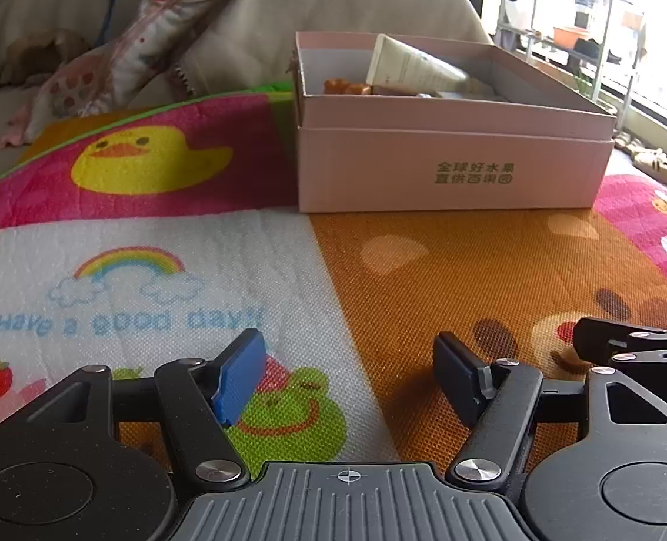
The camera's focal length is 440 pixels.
Depth to the spot at x=566, y=55, please. (in centimeters) Leave out the unit.
217
Please report the distance between the lens and the play mat at x=464, y=272. (in centimeters) Leave out the unit.
21
Which of the spot at x=51, y=446 and the spot at x=554, y=6 is at the front, depth-wise?
spot at x=51, y=446
Need depth of the spot at x=422, y=154 from the camera. (in centimeters) Leave out the unit.
23
What's the camera depth reading for the spot at x=259, y=355? (in centimeters) Leave out the unit.
14
Which lies at a shorter distance from the camera: the spot at x=342, y=405 or the spot at x=442, y=531?
spot at x=442, y=531
Find the real distance, not the image one, between the spot at x=554, y=6 and the spot at x=51, y=446. (in centimeters) Leave out the unit.
300
